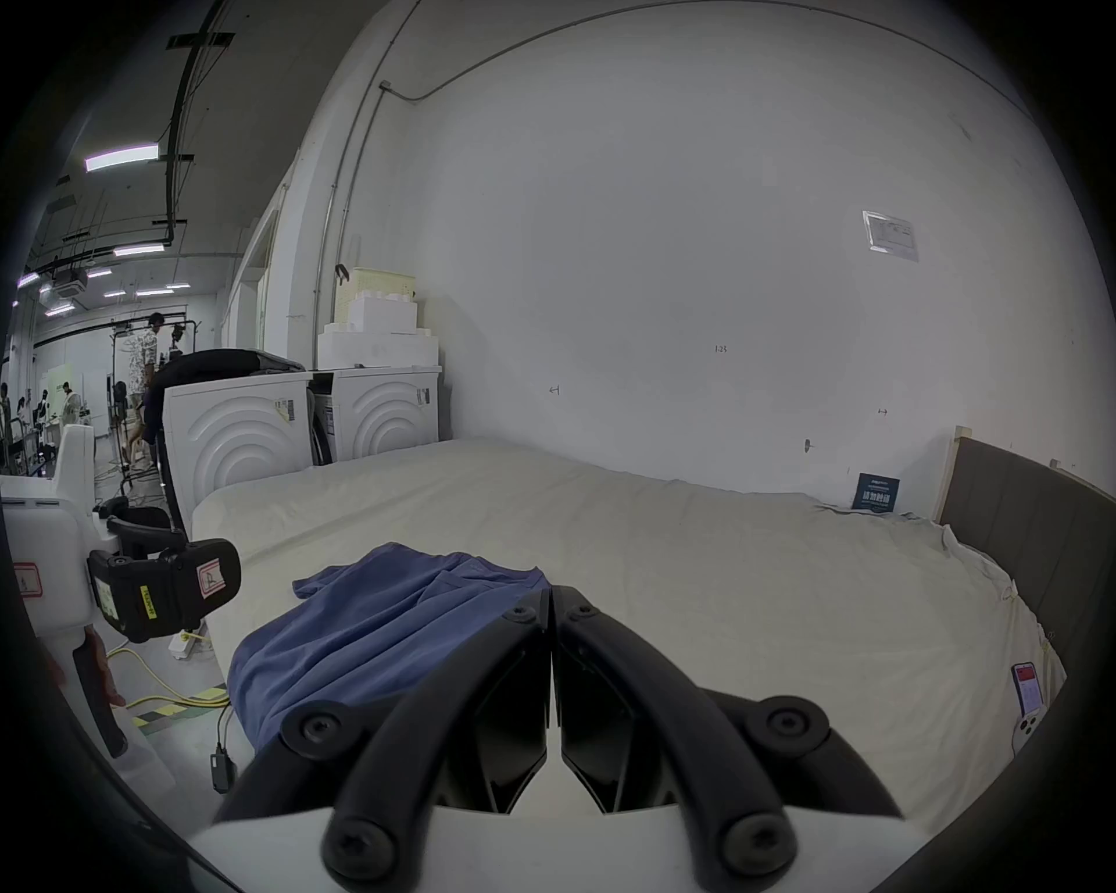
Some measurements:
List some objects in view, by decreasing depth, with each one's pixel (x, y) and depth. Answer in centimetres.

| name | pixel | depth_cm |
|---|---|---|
| white washing machine | [360, 413] | 117.2 |
| white foam box | [366, 313] | 115.5 |
| white foam box | [347, 349] | 111.0 |
| blue shirt | [371, 628] | 34.8 |

